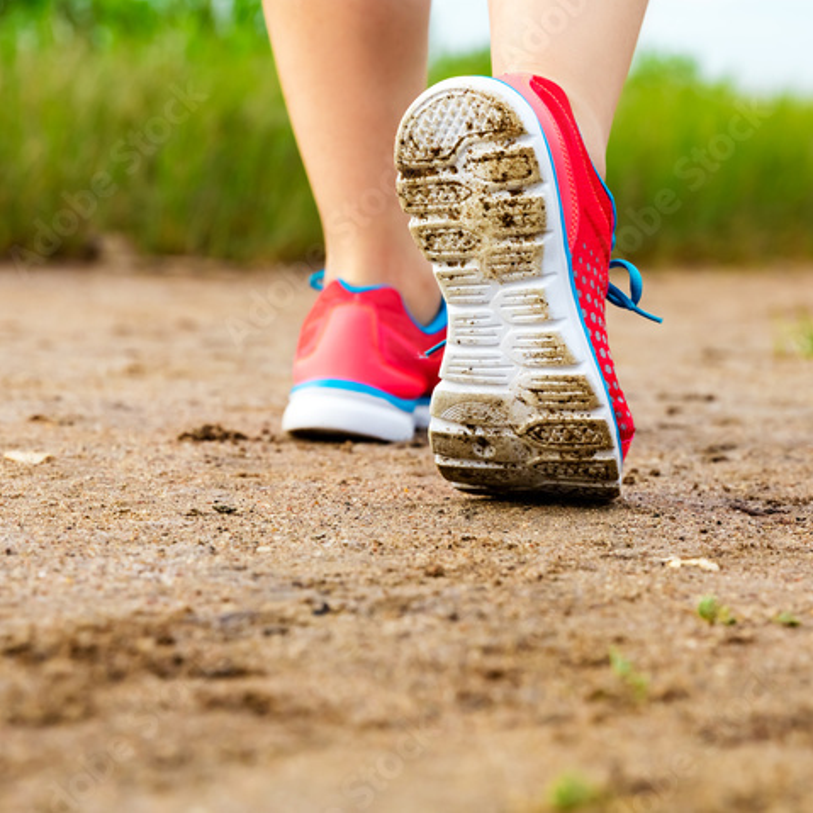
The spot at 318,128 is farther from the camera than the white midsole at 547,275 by 30 cm.
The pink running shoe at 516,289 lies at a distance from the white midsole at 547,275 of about 2 cm.
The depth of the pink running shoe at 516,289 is 107 cm.
